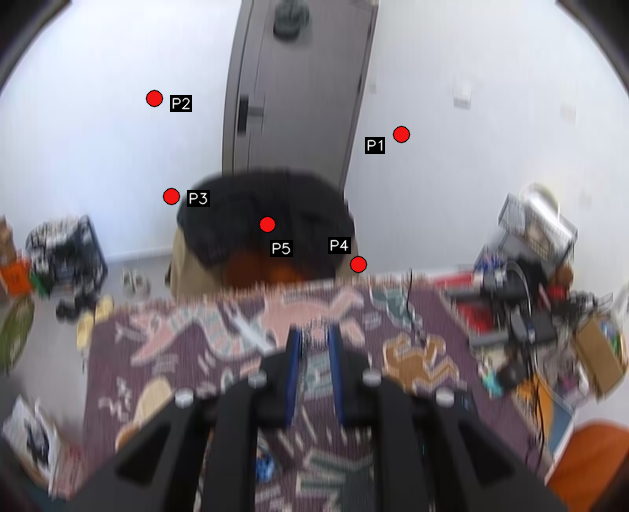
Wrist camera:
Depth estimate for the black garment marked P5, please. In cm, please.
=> ~60.1 cm
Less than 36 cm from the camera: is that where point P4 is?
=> no
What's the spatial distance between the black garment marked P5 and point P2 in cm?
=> ~123.5 cm
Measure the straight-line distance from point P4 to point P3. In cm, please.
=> ~133.3 cm
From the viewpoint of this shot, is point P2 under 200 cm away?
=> yes
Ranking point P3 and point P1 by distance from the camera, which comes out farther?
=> point P3
